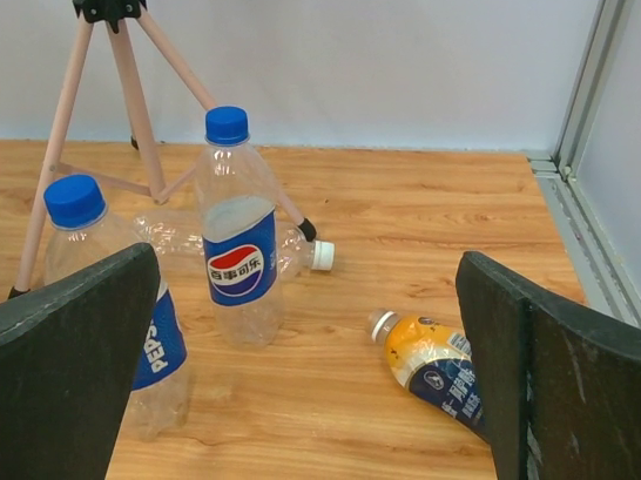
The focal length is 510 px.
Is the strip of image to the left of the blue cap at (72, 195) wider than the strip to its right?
no
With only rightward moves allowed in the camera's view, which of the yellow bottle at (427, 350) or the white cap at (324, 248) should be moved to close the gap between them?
the white cap
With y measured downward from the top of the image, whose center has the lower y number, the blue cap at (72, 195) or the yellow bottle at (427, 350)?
the blue cap
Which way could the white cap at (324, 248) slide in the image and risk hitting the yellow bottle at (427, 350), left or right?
right
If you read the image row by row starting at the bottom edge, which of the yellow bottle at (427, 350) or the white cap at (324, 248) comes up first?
the yellow bottle
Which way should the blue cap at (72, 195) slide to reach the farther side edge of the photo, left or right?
right
